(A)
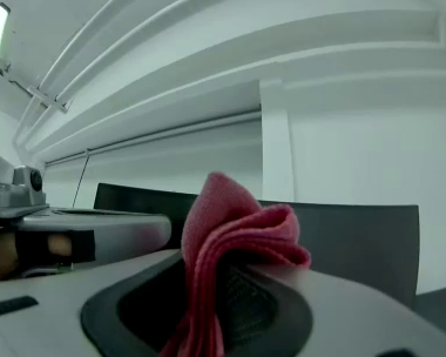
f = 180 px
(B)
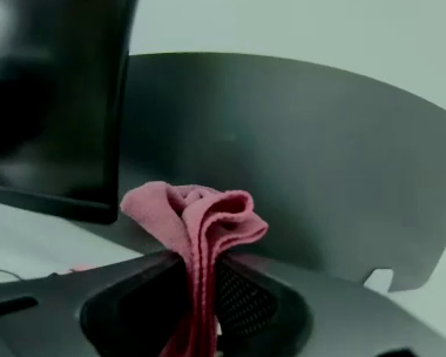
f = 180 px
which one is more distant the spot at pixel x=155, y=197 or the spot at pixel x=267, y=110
The spot at pixel x=267, y=110
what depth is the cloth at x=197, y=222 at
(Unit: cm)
9.9 centimetres
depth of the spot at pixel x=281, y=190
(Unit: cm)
17.1 centimetres
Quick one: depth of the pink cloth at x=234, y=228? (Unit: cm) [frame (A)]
9.4 centimetres
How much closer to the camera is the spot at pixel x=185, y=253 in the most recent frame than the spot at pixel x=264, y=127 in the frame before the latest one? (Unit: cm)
51.9 centimetres
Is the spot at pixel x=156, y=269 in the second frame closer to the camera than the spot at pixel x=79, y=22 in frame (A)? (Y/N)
Y
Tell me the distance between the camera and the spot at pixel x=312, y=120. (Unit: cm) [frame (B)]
15.3 centimetres
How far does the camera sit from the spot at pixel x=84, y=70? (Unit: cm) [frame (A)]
84.4 centimetres
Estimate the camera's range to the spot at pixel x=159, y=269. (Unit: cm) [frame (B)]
7.6 centimetres
